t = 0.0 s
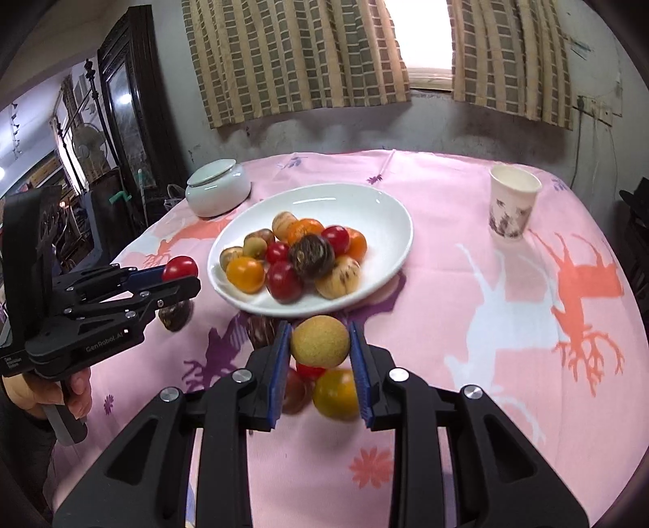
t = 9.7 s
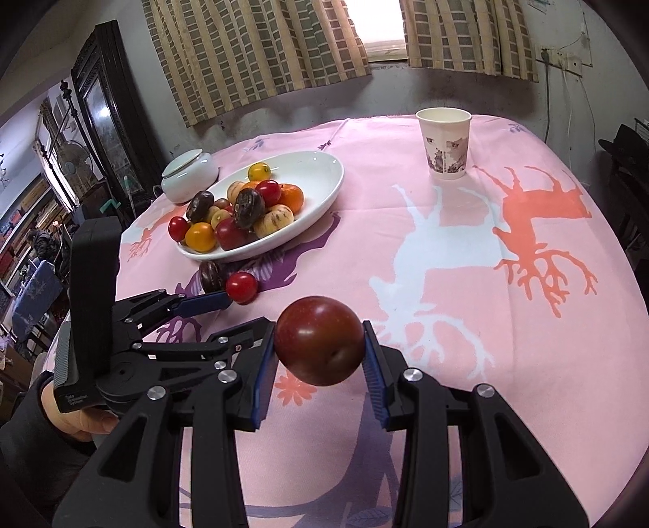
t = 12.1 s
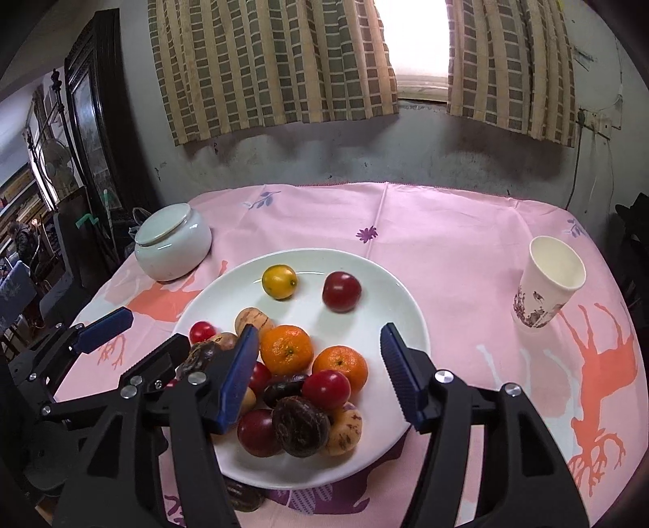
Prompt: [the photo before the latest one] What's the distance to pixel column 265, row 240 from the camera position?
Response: 23.5 cm

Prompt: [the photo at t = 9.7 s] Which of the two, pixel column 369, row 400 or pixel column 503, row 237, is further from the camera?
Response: pixel column 503, row 237

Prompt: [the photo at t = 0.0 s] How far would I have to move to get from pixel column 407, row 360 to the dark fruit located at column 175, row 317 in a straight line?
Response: 25.1 cm

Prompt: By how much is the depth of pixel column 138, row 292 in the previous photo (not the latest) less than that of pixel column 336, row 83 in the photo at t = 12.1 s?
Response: 30.0 cm

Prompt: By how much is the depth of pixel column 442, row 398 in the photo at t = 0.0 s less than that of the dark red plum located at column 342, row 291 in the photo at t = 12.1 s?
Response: 16.9 cm

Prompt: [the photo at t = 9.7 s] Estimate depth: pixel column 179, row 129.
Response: 111.3 cm

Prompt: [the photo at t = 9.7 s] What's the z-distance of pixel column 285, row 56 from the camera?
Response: 60.5 cm

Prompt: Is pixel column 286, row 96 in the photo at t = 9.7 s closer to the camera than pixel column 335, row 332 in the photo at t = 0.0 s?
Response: no

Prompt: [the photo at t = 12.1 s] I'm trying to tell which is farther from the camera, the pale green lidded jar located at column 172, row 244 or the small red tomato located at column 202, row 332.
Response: the pale green lidded jar

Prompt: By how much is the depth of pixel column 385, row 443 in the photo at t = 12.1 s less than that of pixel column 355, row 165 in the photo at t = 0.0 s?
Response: 35.3 cm

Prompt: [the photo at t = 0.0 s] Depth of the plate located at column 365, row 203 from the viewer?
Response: 34.6 cm

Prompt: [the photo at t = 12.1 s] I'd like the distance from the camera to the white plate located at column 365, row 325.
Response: 24.0 cm

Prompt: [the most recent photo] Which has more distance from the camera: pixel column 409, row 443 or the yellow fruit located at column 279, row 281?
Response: the yellow fruit located at column 279, row 281

